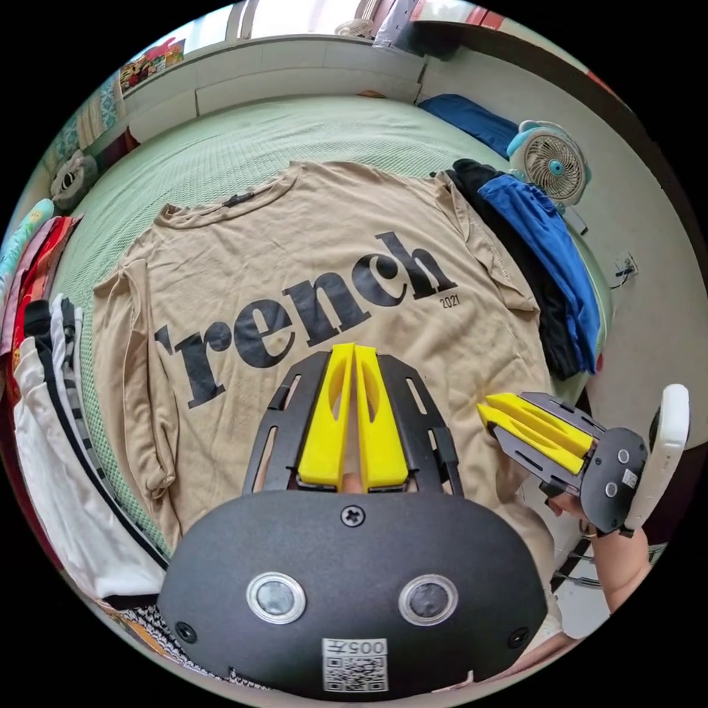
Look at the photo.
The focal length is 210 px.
**What's the distance to the spot at pixel column 238, row 327 from the camera position?
A) 12.0 cm
B) 20.0 cm**
B) 20.0 cm

**For this photo, is the spot at pixel column 375, row 526 or the spot at pixel column 237, row 267 closer to the camera?
A) the spot at pixel column 375, row 526
B) the spot at pixel column 237, row 267**
A) the spot at pixel column 375, row 526

**Of the two, the spot at pixel column 470, row 317 and the spot at pixel column 246, row 319, which is closest to the camera?
A) the spot at pixel column 246, row 319
B) the spot at pixel column 470, row 317**
A) the spot at pixel column 246, row 319

**Please determine how far apart the spot at pixel column 470, row 317 and the spot at pixel column 246, row 319 are.
A) 18.8 cm
B) 27.4 cm
C) 8.8 cm
D) 12.9 cm**
B) 27.4 cm

**The spot at pixel column 299, row 268 and the spot at pixel column 375, row 526: distance?
A) 15.3 cm
B) 41.0 cm
C) 25.0 cm**
C) 25.0 cm

**How far does the spot at pixel column 238, row 327 sit from the spot at pixel column 237, row 267?
A) 8.3 cm
B) 3.0 cm
C) 5.0 cm**
A) 8.3 cm

